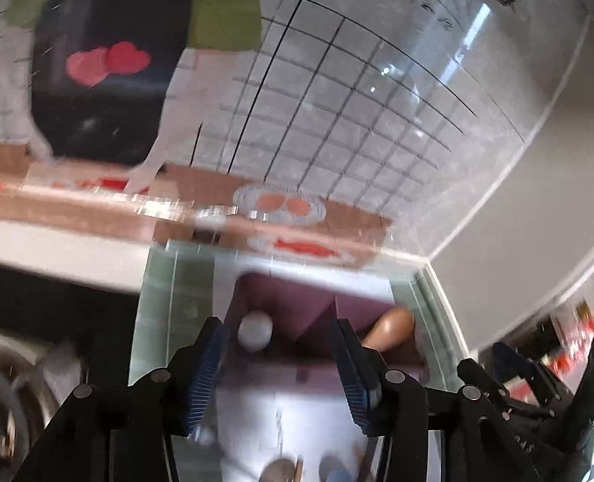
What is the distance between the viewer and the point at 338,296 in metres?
0.253

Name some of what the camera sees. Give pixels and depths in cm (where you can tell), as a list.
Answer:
- metal spoon (278,474): 19.1 cm
- illustrated backsplash wall (319,107): 23.9 cm
- grey side wall (518,225)
- brown wooden spoon (389,328): 26.5 cm
- white printed mat (306,421): 24.3 cm

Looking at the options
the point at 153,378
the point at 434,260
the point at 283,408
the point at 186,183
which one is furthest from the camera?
the point at 434,260

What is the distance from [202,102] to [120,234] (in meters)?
0.190

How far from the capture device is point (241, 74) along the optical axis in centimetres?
20.2

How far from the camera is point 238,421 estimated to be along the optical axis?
0.216 meters

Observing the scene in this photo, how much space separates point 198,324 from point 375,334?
0.624 feet

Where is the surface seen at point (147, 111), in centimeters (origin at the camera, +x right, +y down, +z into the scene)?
(-13.6, -12.2, 20.4)

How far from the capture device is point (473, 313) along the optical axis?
0.365 meters

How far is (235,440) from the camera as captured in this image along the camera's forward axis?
0.202 m

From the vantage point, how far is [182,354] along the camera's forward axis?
8.2 cm

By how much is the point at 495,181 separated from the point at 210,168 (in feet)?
1.392

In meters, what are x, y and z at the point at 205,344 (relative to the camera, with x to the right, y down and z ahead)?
(-0.032, 0.037, 0.087)

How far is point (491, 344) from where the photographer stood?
34.1 centimetres

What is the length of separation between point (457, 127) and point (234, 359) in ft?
1.128

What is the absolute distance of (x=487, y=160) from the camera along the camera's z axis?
31.7cm

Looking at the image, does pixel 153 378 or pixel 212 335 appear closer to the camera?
pixel 153 378

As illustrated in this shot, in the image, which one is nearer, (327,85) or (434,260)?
(327,85)
